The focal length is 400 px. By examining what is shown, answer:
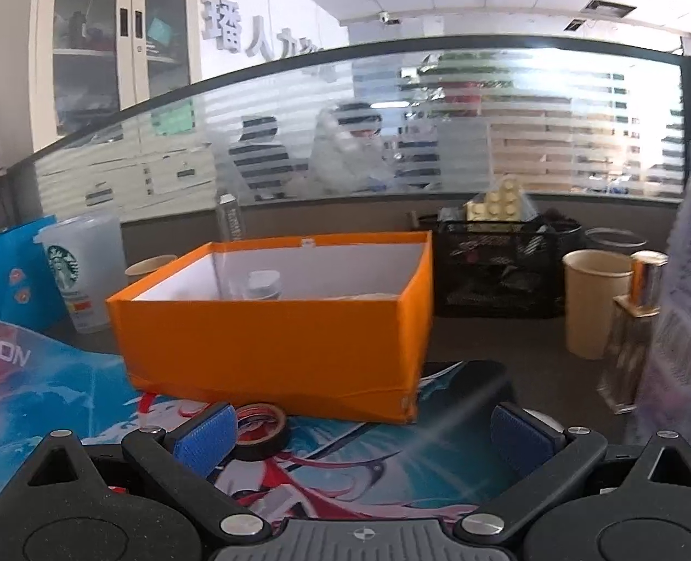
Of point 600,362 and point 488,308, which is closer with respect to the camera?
point 600,362

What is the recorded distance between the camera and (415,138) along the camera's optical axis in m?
0.53

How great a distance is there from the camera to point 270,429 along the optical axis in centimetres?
30.8

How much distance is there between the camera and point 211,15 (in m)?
2.01

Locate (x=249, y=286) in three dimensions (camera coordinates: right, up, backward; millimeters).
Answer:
(-96, -5, -403)

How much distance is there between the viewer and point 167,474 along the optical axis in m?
0.07

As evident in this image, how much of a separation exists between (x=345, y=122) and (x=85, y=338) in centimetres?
50.4

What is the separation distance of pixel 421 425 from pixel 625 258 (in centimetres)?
26.1

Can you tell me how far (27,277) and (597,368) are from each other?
826mm

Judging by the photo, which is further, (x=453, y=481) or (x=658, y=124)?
(x=658, y=124)

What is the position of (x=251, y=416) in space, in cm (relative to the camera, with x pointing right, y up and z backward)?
(-7.7, -11.0, -31.6)

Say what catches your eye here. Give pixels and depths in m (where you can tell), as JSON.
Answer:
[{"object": "tape roll", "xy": [261, 430]}, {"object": "orange box", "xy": [272, 348], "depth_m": 0.300}]

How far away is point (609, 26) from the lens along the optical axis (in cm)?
351.0

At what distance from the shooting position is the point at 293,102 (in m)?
0.56

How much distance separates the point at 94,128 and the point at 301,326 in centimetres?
71.4

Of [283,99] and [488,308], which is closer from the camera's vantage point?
[488,308]

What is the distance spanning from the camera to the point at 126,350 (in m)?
0.36

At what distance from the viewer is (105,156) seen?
2.287 feet
